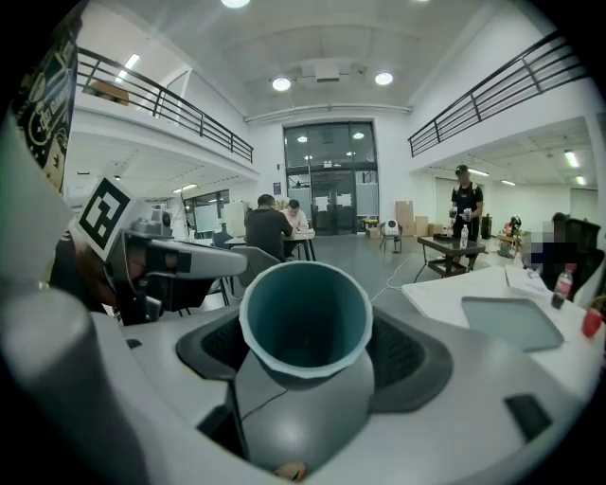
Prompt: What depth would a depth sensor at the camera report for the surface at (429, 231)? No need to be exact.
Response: 4.5 meters from the camera.

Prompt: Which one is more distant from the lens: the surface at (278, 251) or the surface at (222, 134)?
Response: The surface at (222, 134), I'd say.

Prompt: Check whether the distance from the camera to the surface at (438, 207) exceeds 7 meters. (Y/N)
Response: N

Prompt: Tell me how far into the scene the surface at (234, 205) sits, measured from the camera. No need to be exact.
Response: Close to 4.9 meters.

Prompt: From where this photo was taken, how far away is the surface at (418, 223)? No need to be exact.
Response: Around 4.6 meters.

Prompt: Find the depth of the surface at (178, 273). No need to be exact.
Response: Close to 0.1 meters.

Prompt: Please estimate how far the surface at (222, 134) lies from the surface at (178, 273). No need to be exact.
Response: Close to 4.6 meters.

